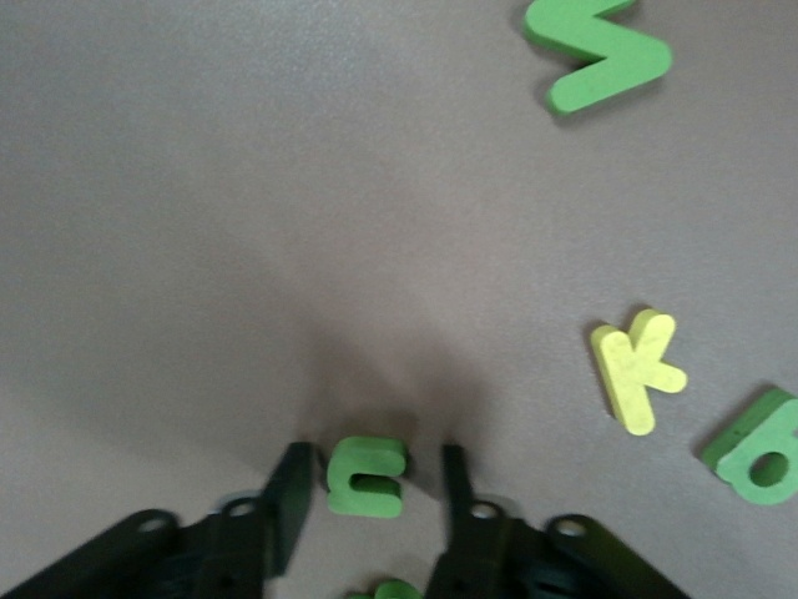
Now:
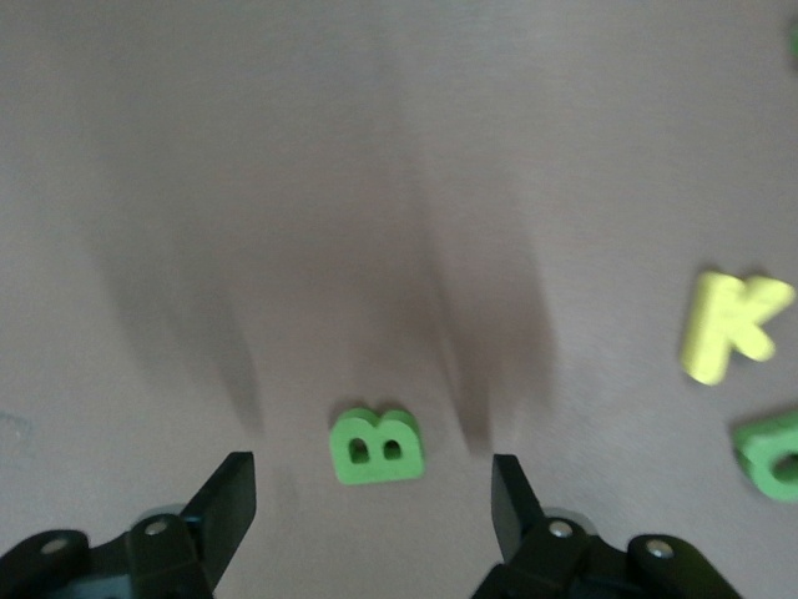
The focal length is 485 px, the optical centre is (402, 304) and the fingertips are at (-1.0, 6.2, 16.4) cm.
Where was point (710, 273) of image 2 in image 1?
[596, 333]
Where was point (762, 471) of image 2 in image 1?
[743, 484]
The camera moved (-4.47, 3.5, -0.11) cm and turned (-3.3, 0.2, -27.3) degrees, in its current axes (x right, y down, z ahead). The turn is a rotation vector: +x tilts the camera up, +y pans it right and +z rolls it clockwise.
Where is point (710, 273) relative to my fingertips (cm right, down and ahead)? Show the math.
In image 1: (596, 333)
Lens distortion: small
With the camera's turn undone = (596, 333) rotated by (3.3, -0.2, 27.3) degrees = (565, 391)
Shift in x = 565 - 710 = -145 px
Pixels from centre = 565 - 402 = 163 px
Depth = (focal length * move right - pixels from centre * move ahead) / shift = (485 * (-4.47) - 163 * (-0.11)) / (-145) = (-2167.95 - (-17.93)) / (-145) = -2150.02 / (-145) = 14.8 cm
Right of the camera = (x - centre x) * depth / focal length = (710 - 402) * 14.8 / 485 = 9.4 cm
Down from the camera = (y - centre y) * depth / focal length = (273 - 304) * 14.8 / 485 = -0.9 cm
Offset = (right, down, depth) - fingertips = (9.4, -0.9, 14.8) - (-1.0, 6.2, 16.4) = (10.4, -7.1, -1.6) cm
Would the fingertips close on that exact spot? no
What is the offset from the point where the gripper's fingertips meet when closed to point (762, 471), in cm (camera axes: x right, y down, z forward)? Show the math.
In image 1: (743, 484)
Lens distortion: small
With the camera's turn undone = (743, 484) rotated by (3.3, -0.2, 27.3) degrees = (621, 584)
Shift in x = 621 - 762 = -141 px
Pixels from centre = 621 - 402 = 219 px
Depth = (focal length * move right - pixels from centre * move ahead) / shift = (485 * (-4.47) - 219 * (-0.11)) / (-141) = (-2167.95 - (-24.09)) / (-141) = -2143.86 / (-141) = 15.2 cm
Right of the camera = (x - centre x) * depth / focal length = (762 - 402) * 15.2 / 485 = 11.3 cm
Down from the camera = (y - centre y) * depth / focal length = (471 - 304) * 15.2 / 485 = 5.2 cm
Offset = (right, down, depth) - fingertips = (11.3, 5.2, 15.2) - (-1.0, 6.2, 16.4) = (12.3, -1.0, -1.2) cm
Would the fingertips close on that exact spot? no
